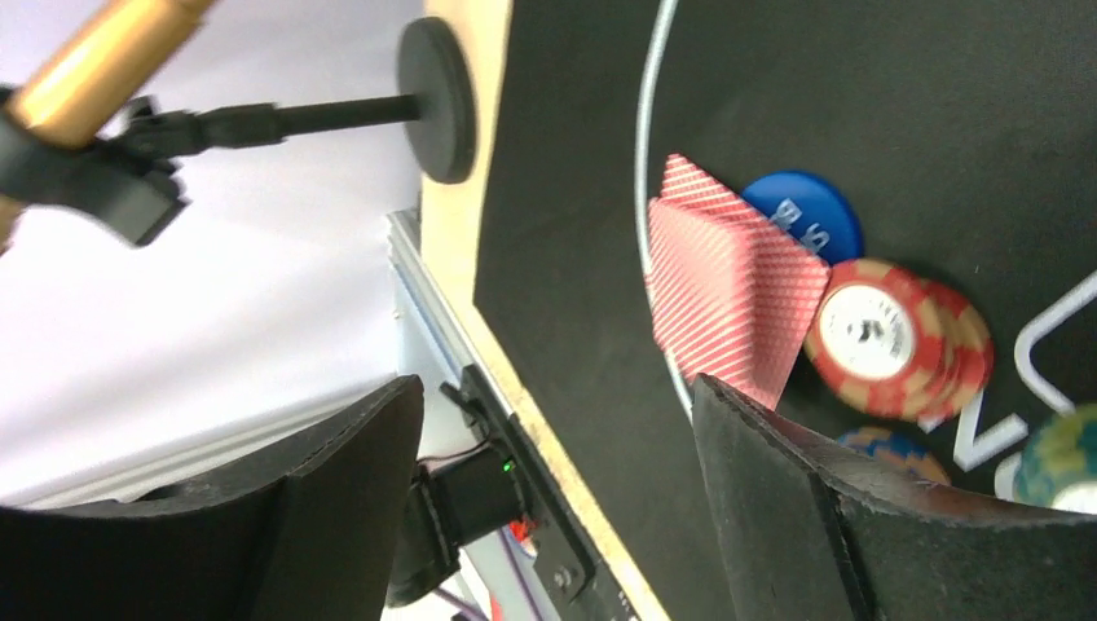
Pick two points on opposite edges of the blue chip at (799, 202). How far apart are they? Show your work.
Actual span ≈ 3.8 cm
Opposite edges: (765, 176), (863, 250)
Apparent span = √((863 - 765)² + (250 - 176)²) = 123 px
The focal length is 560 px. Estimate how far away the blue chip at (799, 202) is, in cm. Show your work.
Depth = focal length · actual span / apparent span = 560 · 3.8 / 123 = 17.3 cm
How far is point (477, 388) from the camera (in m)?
0.478
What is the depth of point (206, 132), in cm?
32.1
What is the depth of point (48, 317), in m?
0.467
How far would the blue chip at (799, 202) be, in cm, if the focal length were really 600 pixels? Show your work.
Depth = focal length · actual span / apparent span = 600 · 3.8 / 123 = 18.5 cm
